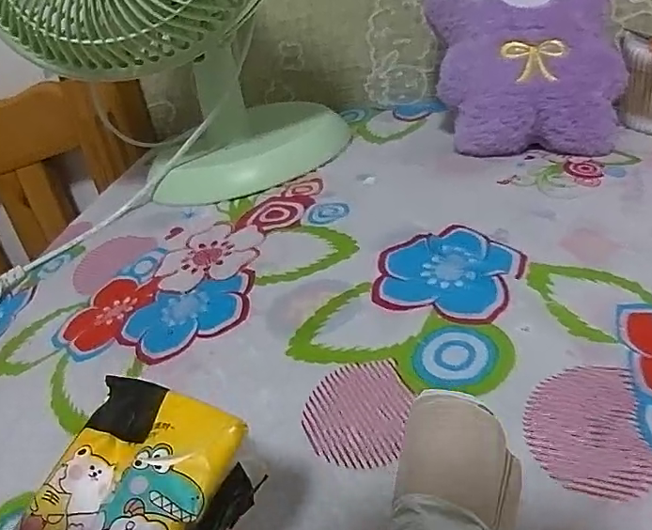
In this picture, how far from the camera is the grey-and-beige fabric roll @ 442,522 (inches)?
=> I'd say 4.2in.
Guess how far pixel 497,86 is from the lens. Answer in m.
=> Roughly 0.379m.
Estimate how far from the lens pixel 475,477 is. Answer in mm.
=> It's about 117mm away.
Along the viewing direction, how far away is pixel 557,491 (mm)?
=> Somewhere near 168mm.
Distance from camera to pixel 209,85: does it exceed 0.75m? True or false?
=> false
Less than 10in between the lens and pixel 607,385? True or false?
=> true
